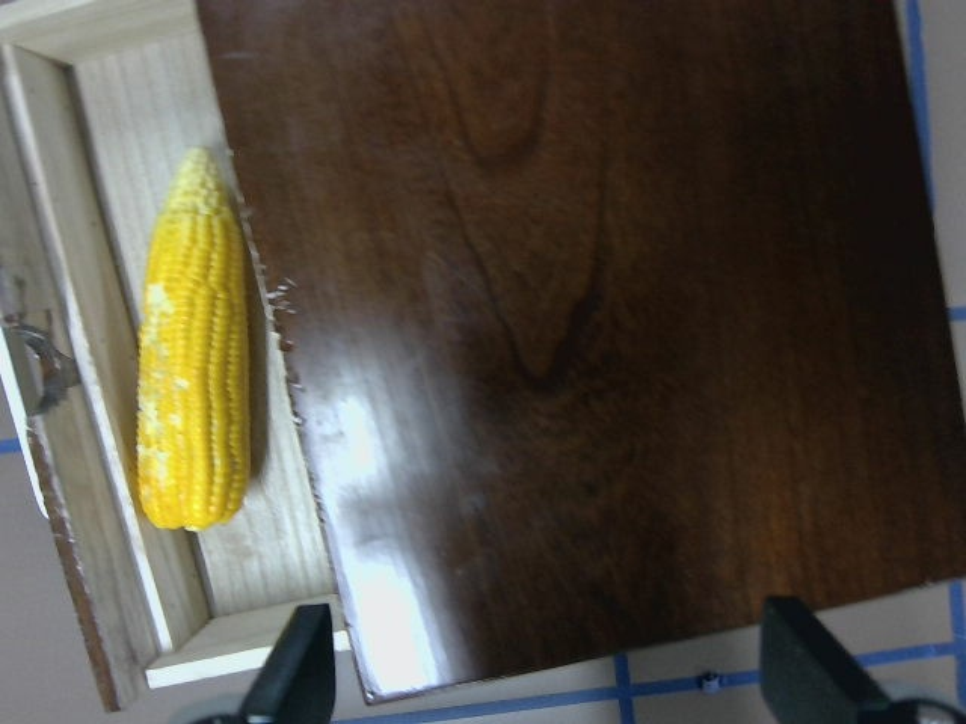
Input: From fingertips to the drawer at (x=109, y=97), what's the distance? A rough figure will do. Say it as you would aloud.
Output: thirty-six centimetres
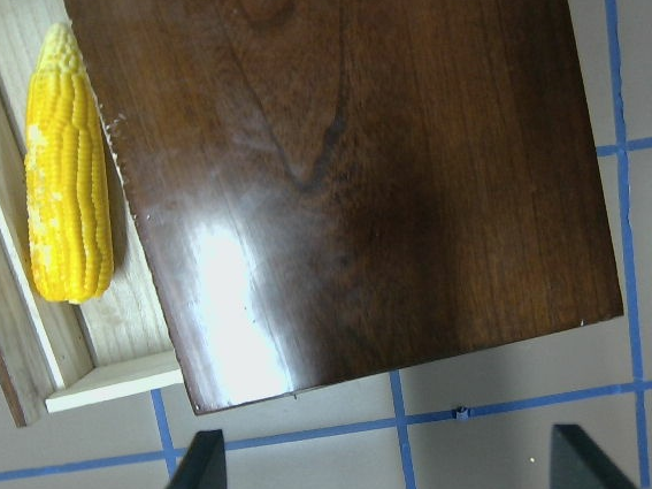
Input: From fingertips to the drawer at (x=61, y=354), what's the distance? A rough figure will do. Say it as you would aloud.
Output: thirty-one centimetres
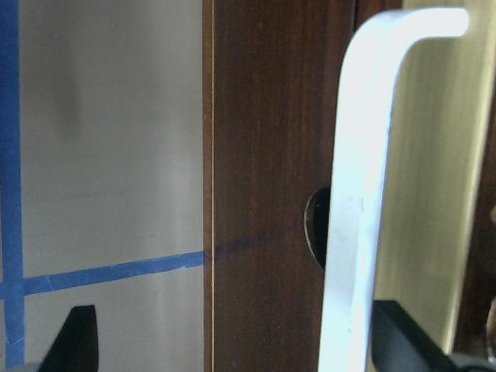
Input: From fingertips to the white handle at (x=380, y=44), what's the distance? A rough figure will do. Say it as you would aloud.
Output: ten centimetres
